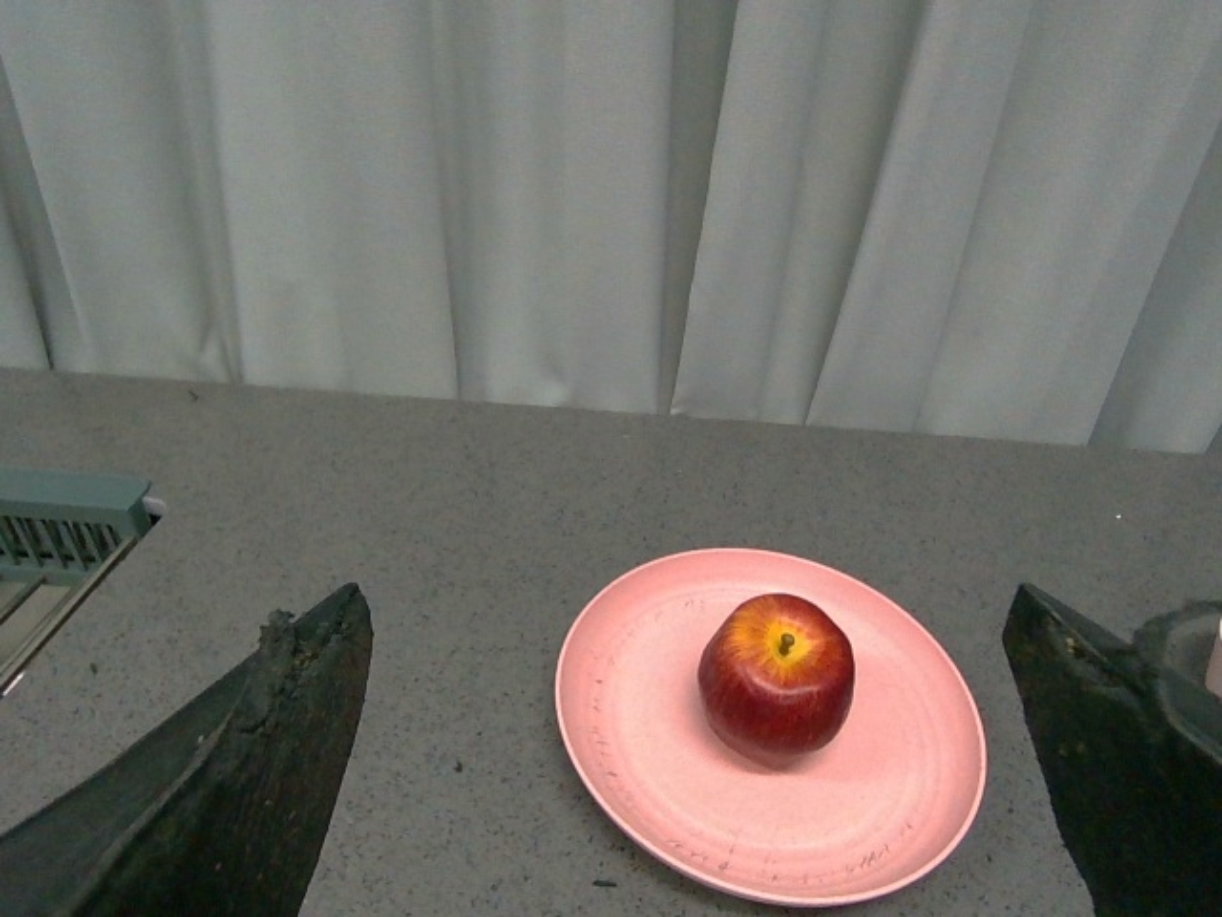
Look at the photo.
Q: If the grey vented fixture were moved slightly leftward in the frame, would it get farther from the apple in the image?
A: Yes
Q: Should the camera pan left to bring the grey vented fixture to the centre of the shot?
A: Yes
Q: A horizontal line sweeps down the photo from the top edge. Which of the apple or the grey vented fixture does it touch first?
A: The grey vented fixture
Q: Assuming they are the same real size, which would fill less of this camera's frame, the grey vented fixture or the apple?
A: The grey vented fixture
Q: Rotating the picture 90 degrees counterclockwise, which would sit farther right, the apple or the grey vented fixture?
A: The apple
